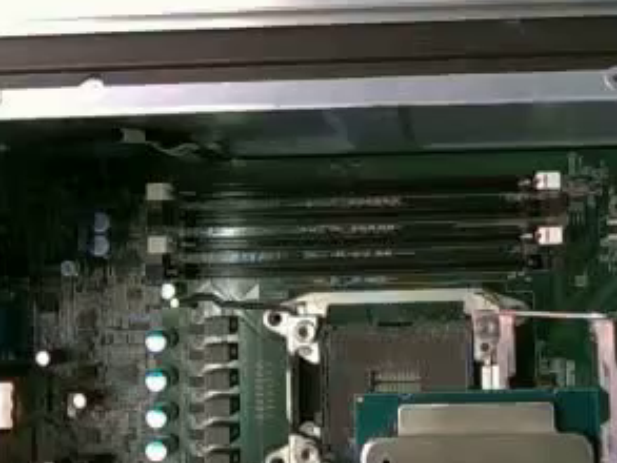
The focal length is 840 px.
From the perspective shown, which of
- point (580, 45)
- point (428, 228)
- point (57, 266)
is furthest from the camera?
point (57, 266)

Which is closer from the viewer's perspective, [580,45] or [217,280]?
[580,45]

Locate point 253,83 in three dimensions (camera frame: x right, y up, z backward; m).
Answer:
(-0.012, 0.033, -0.184)

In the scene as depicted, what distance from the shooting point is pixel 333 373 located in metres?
0.33

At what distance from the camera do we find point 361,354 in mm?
325

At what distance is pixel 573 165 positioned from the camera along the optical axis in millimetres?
316

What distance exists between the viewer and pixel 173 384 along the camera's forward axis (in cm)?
33.8

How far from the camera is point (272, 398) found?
33.3cm

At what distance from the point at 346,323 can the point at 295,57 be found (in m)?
0.16

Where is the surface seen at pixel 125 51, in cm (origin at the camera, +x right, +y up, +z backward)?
(-4.0, 4.0, -18.9)

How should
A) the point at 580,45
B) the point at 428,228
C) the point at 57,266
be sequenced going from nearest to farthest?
the point at 580,45 → the point at 428,228 → the point at 57,266

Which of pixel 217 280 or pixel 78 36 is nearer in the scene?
pixel 78 36

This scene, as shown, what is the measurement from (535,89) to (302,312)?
17.6cm

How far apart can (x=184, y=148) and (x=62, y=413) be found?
0.12 meters

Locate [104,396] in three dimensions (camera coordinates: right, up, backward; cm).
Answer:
(-7.9, -6.4, -34.5)

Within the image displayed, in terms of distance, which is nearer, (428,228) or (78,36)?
(78,36)

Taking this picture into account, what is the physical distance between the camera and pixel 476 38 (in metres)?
0.18

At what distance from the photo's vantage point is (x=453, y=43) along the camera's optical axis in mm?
178

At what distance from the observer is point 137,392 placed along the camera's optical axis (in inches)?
13.47

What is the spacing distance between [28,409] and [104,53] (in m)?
0.19

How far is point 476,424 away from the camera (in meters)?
0.16

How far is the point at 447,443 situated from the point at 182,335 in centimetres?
20.2

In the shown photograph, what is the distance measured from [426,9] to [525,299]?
0.424 ft
